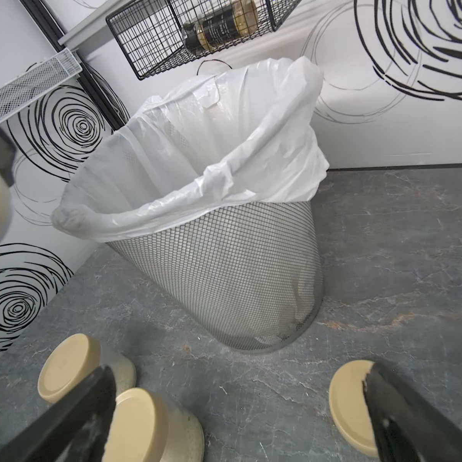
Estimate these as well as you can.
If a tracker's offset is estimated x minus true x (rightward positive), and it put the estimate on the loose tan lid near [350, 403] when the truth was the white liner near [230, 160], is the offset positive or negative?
positive

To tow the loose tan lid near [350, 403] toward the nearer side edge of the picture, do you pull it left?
no

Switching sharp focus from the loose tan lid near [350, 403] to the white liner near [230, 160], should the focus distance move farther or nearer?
nearer

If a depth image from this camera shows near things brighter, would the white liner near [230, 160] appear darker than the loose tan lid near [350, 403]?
no

